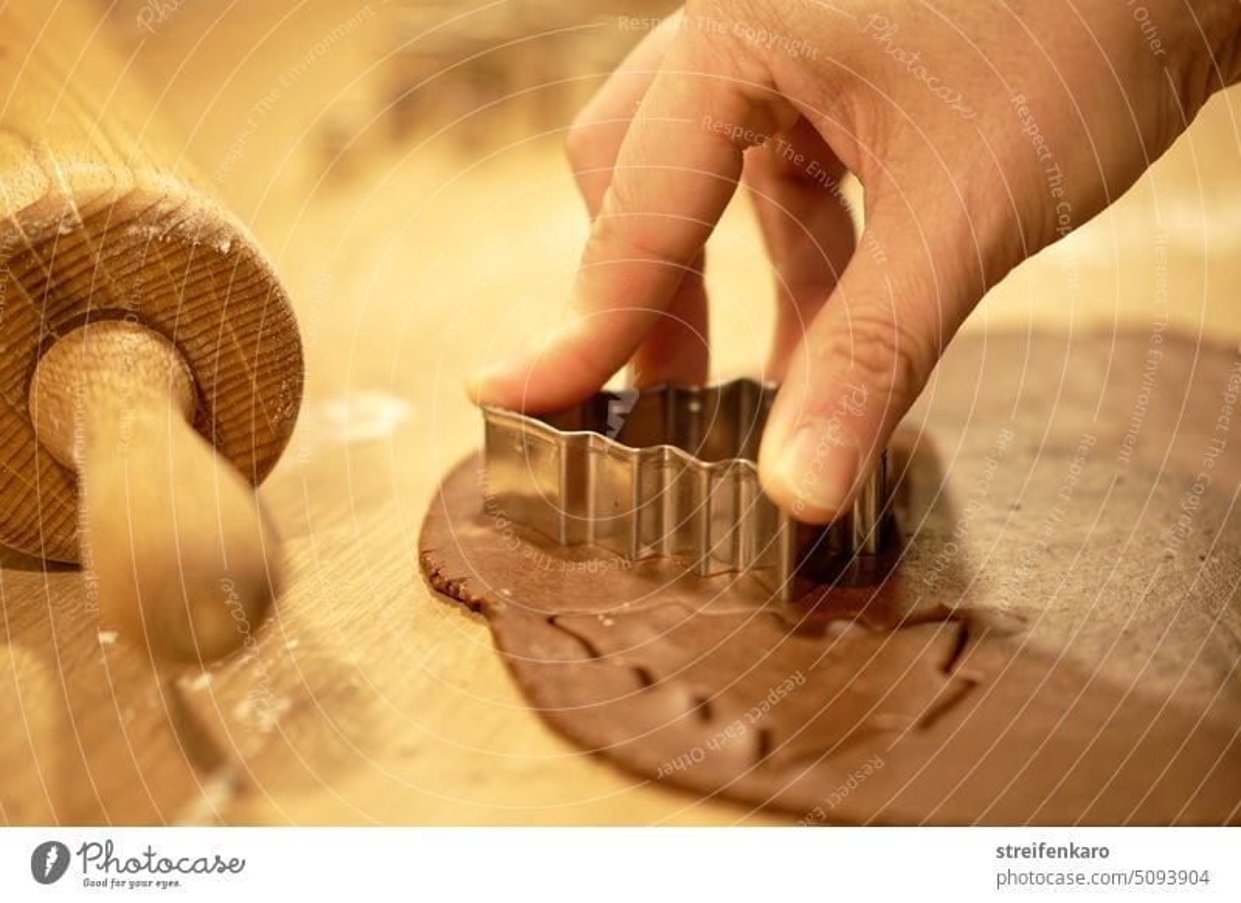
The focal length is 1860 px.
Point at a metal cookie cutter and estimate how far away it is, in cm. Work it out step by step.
Location: (672, 484)
Endpoints: (486, 441), (886, 534)
Size in pixels = √((886 − 486)² + (534 − 441)²) = 411 px
True size ≈ 6.8 cm
Distance = focal length × true size ÷ size in pixels = 1860 × 6.8 ÷ 411 = 30.8 cm
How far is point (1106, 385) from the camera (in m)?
0.392
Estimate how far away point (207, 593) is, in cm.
28.7
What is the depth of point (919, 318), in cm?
27.2
